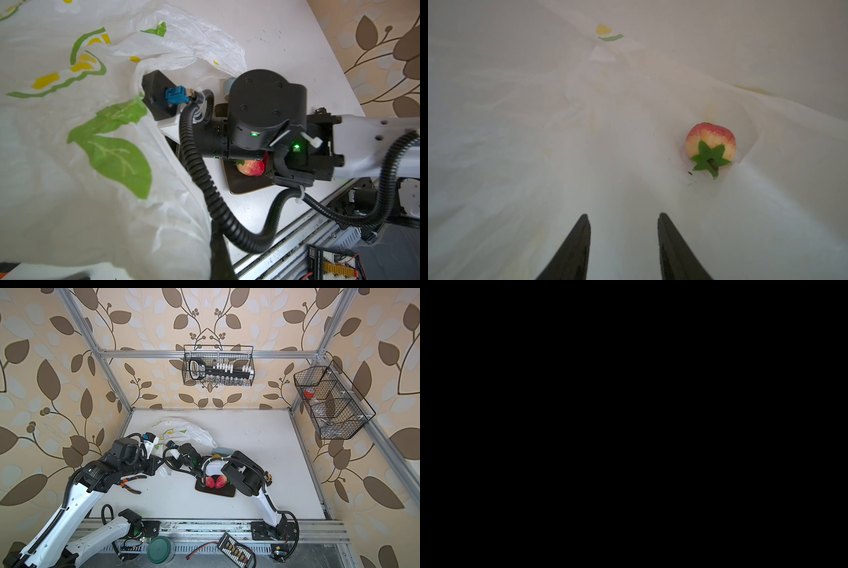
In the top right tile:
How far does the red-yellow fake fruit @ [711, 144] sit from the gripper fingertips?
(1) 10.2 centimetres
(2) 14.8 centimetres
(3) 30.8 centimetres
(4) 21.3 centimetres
2
